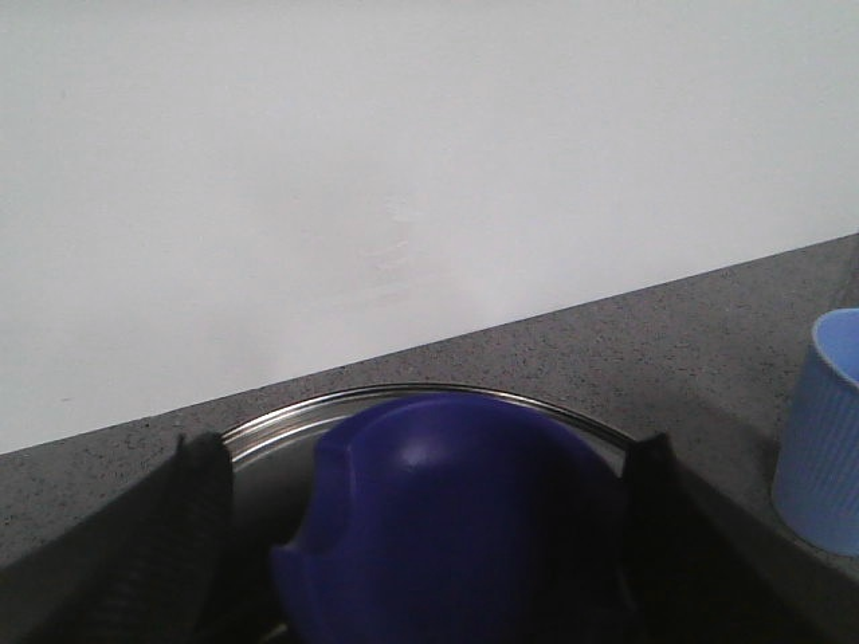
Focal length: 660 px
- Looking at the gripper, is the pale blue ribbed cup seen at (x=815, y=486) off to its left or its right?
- Right.
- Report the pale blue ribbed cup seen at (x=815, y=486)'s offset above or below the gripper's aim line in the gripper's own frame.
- Down: 5.1 in.
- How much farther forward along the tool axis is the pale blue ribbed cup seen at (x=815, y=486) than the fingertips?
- Approx. 6.7 in.
